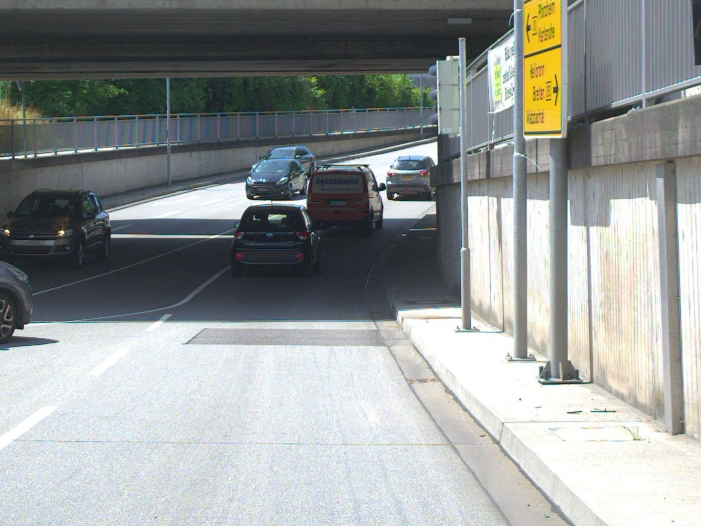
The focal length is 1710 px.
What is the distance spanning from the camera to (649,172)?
12467mm

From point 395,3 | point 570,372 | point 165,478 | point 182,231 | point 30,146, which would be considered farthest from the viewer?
point 30,146

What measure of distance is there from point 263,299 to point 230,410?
589 inches

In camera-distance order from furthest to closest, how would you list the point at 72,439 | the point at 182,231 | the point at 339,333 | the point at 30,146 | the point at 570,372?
1. the point at 30,146
2. the point at 182,231
3. the point at 339,333
4. the point at 570,372
5. the point at 72,439

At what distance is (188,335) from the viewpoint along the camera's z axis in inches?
874

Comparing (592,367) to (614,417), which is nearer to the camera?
(614,417)

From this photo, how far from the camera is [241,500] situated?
969 centimetres

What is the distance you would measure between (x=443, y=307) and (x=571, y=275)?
10876 millimetres

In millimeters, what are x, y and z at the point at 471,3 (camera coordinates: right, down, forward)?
(2112, -4491, 29894)

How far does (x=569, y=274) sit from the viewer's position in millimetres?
14668

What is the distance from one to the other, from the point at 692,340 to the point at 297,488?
2816 mm

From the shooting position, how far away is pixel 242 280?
112 ft

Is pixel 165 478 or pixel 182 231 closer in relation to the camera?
pixel 165 478

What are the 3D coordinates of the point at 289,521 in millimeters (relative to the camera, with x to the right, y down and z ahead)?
(-316, 1341, 8958)

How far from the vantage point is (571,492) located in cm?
945

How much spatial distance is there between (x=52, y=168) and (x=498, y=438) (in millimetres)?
46948

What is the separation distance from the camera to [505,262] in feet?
71.3

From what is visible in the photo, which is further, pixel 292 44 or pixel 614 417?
pixel 292 44

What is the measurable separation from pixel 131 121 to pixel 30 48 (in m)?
28.1

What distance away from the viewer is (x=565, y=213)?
54.9 feet

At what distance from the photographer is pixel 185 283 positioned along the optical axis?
32.8m

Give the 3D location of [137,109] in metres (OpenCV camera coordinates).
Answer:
(-9.61, -6.85, 77.17)

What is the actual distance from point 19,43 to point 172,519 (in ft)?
102
